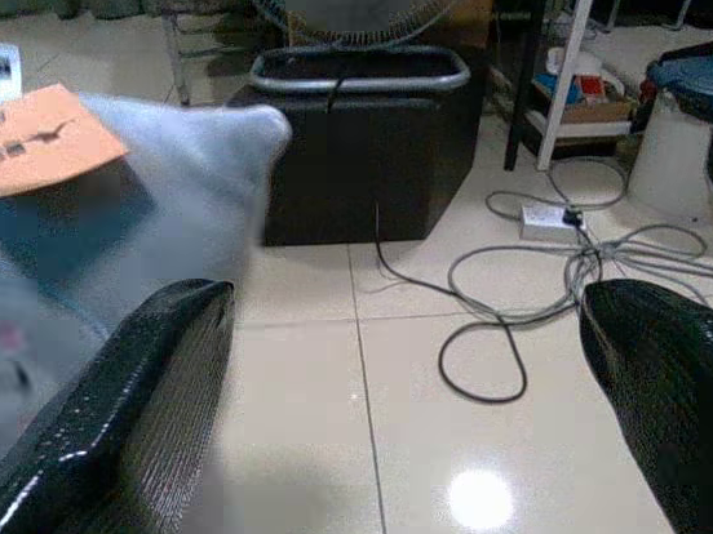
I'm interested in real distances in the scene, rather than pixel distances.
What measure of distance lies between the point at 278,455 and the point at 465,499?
0.833 feet

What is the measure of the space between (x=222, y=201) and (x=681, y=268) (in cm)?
99.8

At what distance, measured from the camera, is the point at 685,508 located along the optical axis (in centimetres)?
7.5

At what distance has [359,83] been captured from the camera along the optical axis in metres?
0.879

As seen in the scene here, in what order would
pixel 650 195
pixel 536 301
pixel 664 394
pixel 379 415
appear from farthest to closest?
pixel 650 195
pixel 536 301
pixel 379 415
pixel 664 394

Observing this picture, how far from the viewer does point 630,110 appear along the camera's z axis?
1.244 m

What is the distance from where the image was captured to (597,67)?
4.212 ft

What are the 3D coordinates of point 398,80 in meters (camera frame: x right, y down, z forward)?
(0.071, -0.316, 0.881)

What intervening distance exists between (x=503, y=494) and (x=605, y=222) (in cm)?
67.2

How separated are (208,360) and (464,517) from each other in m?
0.661

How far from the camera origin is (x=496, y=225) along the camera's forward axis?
1.102 m

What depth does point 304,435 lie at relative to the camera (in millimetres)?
747

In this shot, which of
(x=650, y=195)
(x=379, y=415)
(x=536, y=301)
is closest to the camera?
(x=379, y=415)

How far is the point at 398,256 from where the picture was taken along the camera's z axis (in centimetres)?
103.0

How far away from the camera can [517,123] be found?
1.223 meters

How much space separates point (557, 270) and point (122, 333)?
1008 mm

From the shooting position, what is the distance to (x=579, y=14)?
105.3cm

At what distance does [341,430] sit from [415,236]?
0.448 m

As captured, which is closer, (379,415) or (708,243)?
(379,415)

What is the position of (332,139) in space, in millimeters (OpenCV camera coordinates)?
(-42, -221, 909)

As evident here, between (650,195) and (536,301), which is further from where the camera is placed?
(650,195)

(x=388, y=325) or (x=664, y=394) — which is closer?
(x=664, y=394)

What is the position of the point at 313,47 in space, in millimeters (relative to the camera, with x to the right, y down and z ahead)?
(-82, -417, 987)
